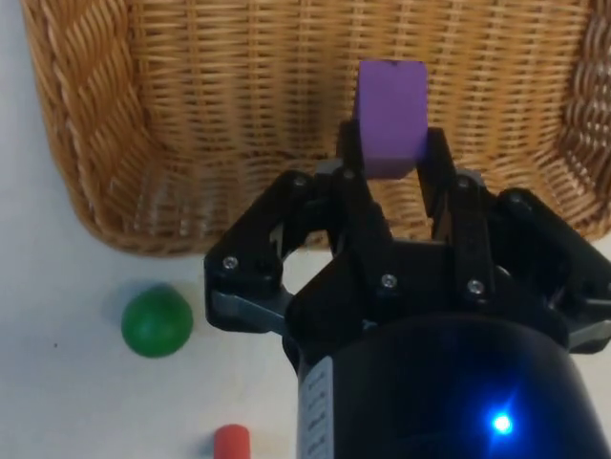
Looking through the camera, the smooth purple block at (x=389, y=117) is about 21 cm away.
The longest measurement of the smooth purple block at (x=389, y=117) is around 4 cm.
